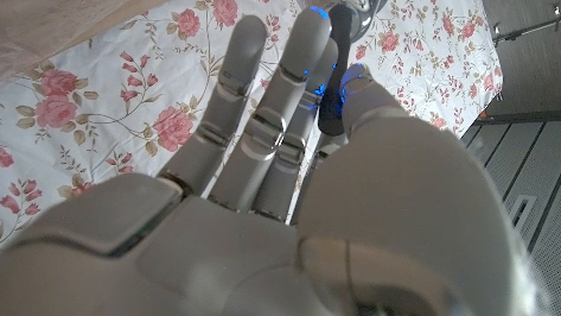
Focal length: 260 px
| camera-to-surface at (1,210) distance (centimetres) | 47 |
| spatial distance the surface at (489,48) to the surface at (553,16) (centimetres) | 93 |
| the surface at (558,203) depth (centimetres) | 136 |
| closer to camera (the surface at (536,108) vs the surface at (489,48)) | surface at (489,48) |
| the surface at (553,16) or the surface at (527,74) farther away | surface at (527,74) |
| 3D distance between the surface at (536,108) and the surface at (1,210) (centimetres) | 277 |
